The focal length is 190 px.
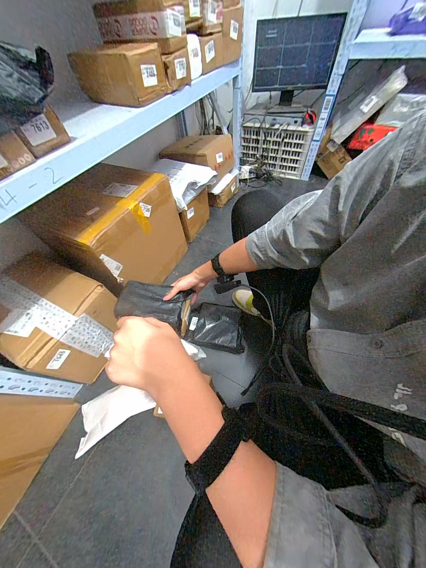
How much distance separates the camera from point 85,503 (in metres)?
0.58

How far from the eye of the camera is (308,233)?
1.031ft

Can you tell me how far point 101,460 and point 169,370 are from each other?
0.69 m

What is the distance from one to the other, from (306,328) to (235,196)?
4.200 feet

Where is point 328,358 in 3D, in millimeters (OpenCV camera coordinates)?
(185, 120, 308)

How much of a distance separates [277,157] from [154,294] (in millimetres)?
1463

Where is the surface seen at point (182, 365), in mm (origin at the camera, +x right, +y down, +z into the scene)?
(-36, 95, 226)

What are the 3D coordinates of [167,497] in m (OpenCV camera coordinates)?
(-0.134, 0.625, 0.564)

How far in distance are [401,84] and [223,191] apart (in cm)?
97.5

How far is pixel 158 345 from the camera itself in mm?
237

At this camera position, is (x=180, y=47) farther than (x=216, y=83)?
No

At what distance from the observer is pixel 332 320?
0.34 meters

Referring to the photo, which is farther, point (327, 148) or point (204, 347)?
point (327, 148)

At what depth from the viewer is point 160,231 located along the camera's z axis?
873 mm

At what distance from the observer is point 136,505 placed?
1.859 ft

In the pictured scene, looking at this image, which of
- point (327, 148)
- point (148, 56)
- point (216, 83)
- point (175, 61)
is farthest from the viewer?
point (327, 148)

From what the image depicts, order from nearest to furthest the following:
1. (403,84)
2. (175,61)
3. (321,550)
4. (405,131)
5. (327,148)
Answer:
(321,550), (405,131), (175,61), (403,84), (327,148)

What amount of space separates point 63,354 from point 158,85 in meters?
0.89

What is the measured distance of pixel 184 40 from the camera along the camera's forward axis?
0.64 metres

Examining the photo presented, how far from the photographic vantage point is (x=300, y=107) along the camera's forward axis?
134.0cm

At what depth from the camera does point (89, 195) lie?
729mm

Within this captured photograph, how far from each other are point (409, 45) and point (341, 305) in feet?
4.29

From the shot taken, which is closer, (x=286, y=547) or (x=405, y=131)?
(x=286, y=547)
